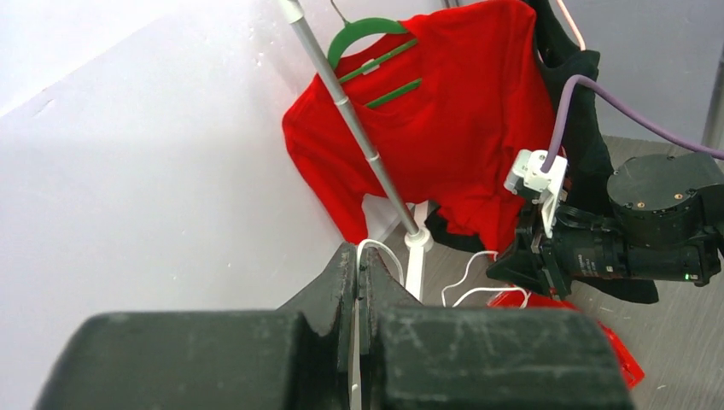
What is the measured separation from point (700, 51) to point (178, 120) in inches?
32.40

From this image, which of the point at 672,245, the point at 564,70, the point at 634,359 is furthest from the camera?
the point at 634,359

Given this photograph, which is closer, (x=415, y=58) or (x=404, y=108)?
(x=415, y=58)

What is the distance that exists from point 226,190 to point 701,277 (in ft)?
1.934

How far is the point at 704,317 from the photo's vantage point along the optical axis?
49.6cm

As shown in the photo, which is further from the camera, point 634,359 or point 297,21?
point 634,359

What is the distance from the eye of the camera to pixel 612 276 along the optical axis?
13.47 inches

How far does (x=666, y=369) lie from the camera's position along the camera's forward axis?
1.567 feet

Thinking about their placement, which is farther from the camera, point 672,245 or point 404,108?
point 404,108

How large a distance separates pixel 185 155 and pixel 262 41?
0.699ft

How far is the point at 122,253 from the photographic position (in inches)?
20.60

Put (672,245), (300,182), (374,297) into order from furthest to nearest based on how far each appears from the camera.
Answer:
1. (300,182)
2. (672,245)
3. (374,297)

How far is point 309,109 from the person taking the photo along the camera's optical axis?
1.930ft

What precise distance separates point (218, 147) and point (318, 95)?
0.176 metres

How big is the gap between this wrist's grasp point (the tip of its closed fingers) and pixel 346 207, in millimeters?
585

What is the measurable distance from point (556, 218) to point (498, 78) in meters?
0.259

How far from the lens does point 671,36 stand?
601 millimetres

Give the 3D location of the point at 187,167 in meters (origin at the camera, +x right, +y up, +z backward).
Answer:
(-0.262, 0.059, -0.552)

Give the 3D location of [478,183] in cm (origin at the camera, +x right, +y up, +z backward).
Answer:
(22.7, 4.7, -71.5)

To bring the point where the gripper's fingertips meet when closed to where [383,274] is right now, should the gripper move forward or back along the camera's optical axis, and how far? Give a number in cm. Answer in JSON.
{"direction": "back", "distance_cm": 4.1}

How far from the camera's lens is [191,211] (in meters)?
0.573

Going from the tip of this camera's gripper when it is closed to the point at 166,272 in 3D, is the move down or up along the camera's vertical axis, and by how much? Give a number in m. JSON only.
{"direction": "down", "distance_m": 0.084}

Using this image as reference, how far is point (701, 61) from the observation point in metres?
0.600

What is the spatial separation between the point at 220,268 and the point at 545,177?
1.709ft

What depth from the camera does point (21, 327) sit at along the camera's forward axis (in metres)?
0.468

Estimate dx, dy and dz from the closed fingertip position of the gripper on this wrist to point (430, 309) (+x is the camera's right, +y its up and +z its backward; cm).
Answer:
(0.9, 0.8, 11.4)

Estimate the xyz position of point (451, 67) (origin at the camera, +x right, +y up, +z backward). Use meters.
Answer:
(0.125, 0.194, -0.513)
